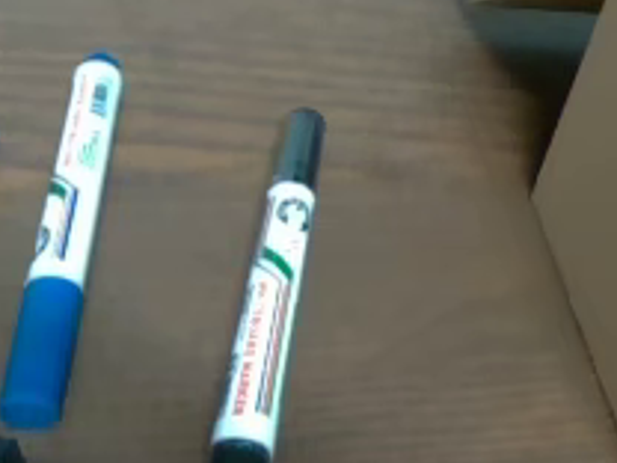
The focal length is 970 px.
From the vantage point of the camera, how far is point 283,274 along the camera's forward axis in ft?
0.937

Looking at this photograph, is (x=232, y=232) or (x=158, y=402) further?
(x=232, y=232)

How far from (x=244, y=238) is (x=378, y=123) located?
77 millimetres

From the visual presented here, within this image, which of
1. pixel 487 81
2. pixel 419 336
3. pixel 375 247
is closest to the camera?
pixel 419 336

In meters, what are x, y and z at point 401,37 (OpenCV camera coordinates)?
(0.040, -0.082, 0.400)

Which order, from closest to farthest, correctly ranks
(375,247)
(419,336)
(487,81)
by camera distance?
(419,336), (375,247), (487,81)

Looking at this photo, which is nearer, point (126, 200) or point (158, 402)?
point (158, 402)

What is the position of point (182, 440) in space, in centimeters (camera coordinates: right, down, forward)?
(-3.1, 5.4, 26.6)

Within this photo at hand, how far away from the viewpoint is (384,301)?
0.997 ft

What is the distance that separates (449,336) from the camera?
297 millimetres

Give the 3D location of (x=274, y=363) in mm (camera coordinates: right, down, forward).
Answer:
(-8, 35, 266)

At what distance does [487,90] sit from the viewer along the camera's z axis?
0.384 meters

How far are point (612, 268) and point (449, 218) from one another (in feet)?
0.226

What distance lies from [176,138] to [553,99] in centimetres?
15.2

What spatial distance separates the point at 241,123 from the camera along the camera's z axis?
35.1 cm

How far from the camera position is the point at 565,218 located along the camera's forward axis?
31.2 cm

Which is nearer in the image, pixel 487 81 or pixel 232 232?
pixel 232 232

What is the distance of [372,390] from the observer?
11.09 inches

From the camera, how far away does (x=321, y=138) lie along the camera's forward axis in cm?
33.5

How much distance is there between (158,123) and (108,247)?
5.9 cm

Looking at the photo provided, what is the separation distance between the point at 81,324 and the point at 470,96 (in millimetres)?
176

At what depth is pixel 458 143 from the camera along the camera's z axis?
0.358m

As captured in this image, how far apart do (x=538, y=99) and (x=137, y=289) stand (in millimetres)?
181
